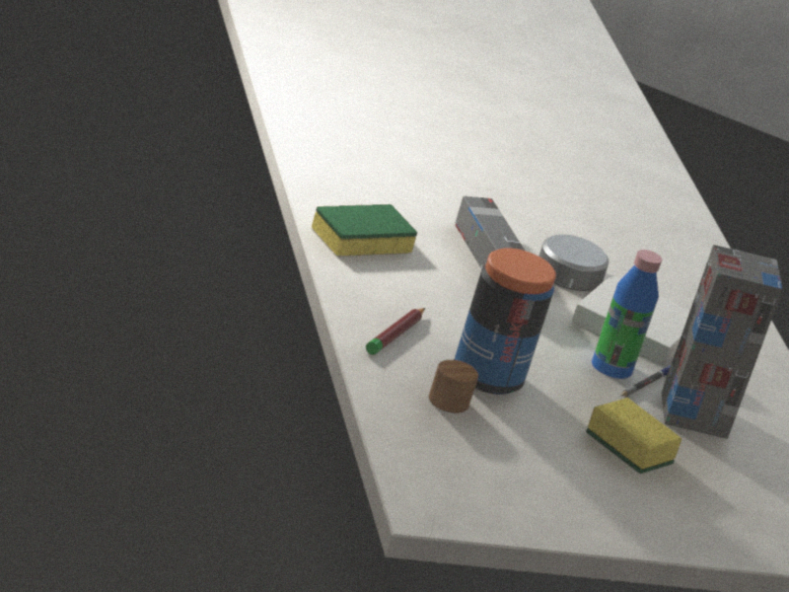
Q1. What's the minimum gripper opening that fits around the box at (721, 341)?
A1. A grasp on the box at (721, 341) requires a jaw opening of about 0.09 meters.

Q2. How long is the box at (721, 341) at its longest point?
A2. From one end to the other, the box at (721, 341) is roughly 0.21 meters.

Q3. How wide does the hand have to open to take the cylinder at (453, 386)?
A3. For the cylinder at (453, 386), the width is 0.05 meters.

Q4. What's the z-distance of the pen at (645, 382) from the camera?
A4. The pen at (645, 382) sits 3.20 meters from the camera.

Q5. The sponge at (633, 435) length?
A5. Measured along its longest side, the sponge at (633, 435) is about 0.11 meters.

